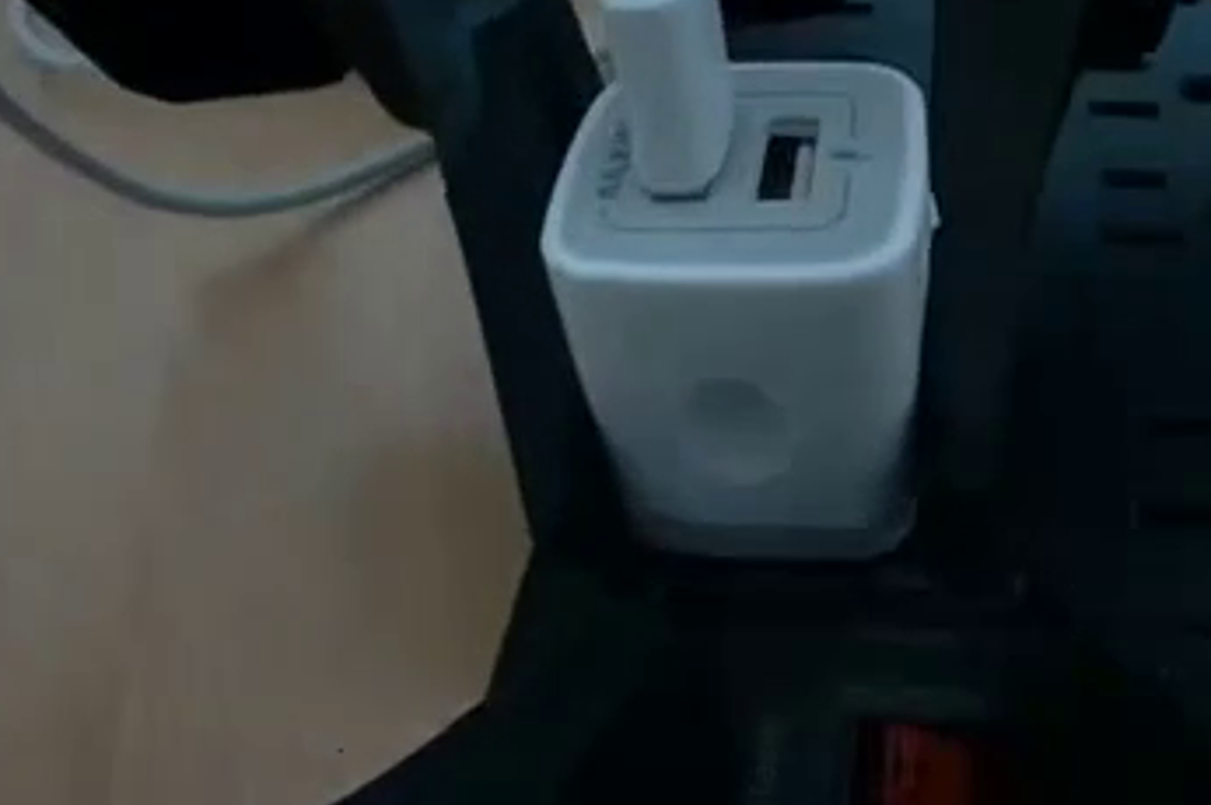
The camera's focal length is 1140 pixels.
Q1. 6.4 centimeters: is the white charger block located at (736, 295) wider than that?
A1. no

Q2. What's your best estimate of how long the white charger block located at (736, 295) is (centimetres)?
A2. 4.4 centimeters

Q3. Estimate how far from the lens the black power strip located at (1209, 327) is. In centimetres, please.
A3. 12.9 centimeters

